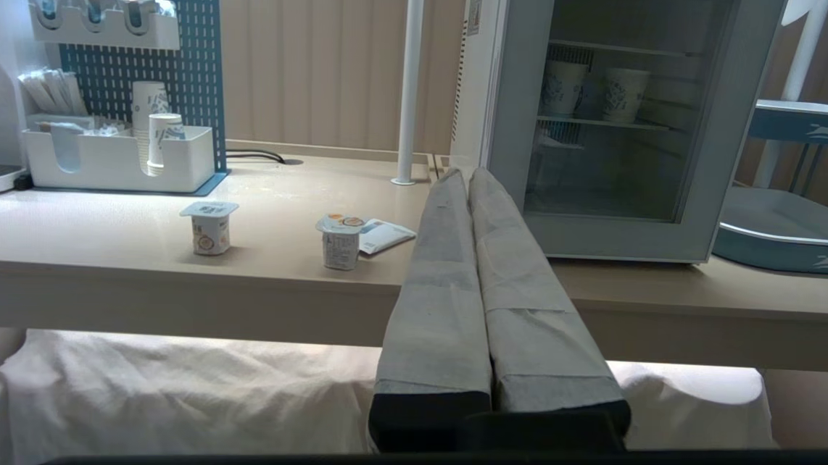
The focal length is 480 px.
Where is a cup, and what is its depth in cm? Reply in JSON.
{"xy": [623, 81], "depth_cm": 78.8}
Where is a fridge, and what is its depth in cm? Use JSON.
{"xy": [672, 7], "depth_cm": 67.9}
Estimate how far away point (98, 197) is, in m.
0.835
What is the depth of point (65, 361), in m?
0.858
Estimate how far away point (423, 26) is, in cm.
117.2
